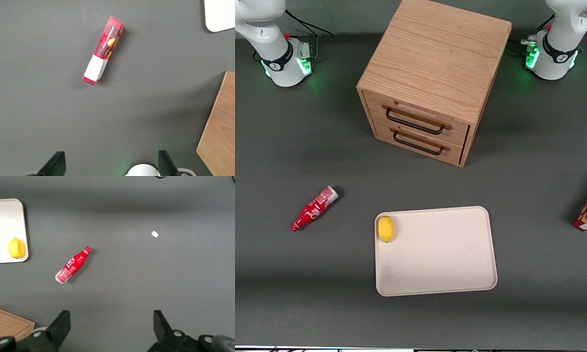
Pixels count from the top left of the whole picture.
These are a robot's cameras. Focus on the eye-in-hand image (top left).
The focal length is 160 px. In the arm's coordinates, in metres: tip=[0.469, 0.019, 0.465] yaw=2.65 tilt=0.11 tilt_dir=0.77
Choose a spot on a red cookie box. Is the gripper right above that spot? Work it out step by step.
Red cookie box: at (104, 50)
Spot straight below the gripper: (122, 82)
Gap right in the image ≈ -0.049 m
Gap up in the image ≈ 0.113 m
Image right, in the arm's axes = (cos(yaw), sin(yaw)) = (cos(2.65), sin(2.65)) = (-0.882, 0.472)
Image up, in the arm's axes = (-sin(yaw), cos(yaw)) = (-0.472, -0.882)
Move = gap right × image right + gap up × image up = -0.049 × (-0.882, 0.472) + 0.113 × (-0.472, -0.882) = (-0.010, -0.123) m
Goal = tip + move = (0.469, 0.019) + (-0.010, -0.123) = (0.459, -0.104) m
Distance to move = √((-0.010)² + (-0.123)²) = 0.123 m
Lined up (within 0.02 m)? 0.123 ≥ 0.02, so no
